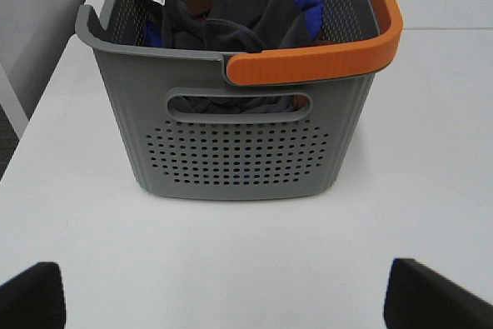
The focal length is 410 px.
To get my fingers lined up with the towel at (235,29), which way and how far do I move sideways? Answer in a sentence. It comes to 17 millimetres to the right.
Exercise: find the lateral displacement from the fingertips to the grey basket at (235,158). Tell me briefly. For the grey basket at (235,158): 14 millimetres to the right.
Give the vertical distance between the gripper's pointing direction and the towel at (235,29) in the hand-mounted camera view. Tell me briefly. 68 millimetres up.
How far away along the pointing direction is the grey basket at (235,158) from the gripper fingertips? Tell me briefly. Looks like 274 millimetres.
